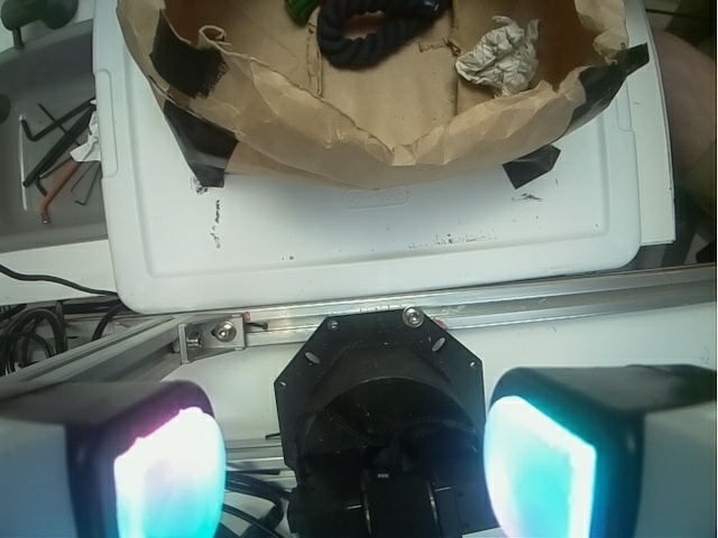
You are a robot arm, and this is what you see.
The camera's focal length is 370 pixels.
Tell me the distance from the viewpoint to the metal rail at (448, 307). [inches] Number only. 10.6
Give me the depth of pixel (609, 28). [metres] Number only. 0.144
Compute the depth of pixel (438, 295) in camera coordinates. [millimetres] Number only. 268
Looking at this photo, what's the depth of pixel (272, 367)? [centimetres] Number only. 28.0
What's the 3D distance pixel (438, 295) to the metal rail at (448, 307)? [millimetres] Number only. 12
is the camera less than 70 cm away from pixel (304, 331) Yep
